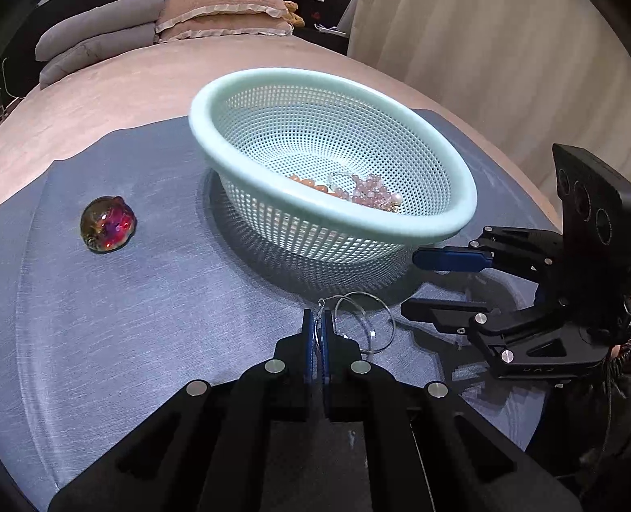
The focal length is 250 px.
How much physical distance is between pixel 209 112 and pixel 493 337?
0.635 ft

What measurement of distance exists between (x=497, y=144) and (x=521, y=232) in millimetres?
1057

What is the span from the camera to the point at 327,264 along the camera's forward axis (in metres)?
0.168

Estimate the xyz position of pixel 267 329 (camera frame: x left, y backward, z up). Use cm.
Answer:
(2.7, -13.2, -4.0)

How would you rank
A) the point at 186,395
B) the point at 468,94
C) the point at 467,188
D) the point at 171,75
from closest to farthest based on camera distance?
the point at 186,395
the point at 467,188
the point at 171,75
the point at 468,94

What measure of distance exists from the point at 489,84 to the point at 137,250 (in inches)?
50.76

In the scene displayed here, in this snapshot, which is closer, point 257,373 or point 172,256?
point 257,373

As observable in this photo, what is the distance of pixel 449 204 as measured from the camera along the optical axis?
0.145 meters

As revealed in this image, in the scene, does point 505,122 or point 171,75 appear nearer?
point 171,75

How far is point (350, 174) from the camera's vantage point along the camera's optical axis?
225 mm

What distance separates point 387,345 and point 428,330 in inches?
1.42

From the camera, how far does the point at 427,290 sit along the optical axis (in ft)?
0.578

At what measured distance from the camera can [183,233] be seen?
0.151 m

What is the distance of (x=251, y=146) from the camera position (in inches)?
7.81

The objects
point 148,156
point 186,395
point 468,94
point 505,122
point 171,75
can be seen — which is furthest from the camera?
point 468,94

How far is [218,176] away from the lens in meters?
0.187

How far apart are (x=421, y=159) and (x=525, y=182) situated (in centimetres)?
50.6

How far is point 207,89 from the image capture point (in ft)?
0.411

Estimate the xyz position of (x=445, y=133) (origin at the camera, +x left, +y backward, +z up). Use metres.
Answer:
(-0.248, -0.391, 0.234)

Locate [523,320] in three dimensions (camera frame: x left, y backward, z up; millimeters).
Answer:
(-109, -94, -34)

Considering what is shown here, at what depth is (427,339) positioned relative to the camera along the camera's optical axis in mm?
151

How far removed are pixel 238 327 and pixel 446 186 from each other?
0.175 metres

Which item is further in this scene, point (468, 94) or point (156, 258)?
point (468, 94)
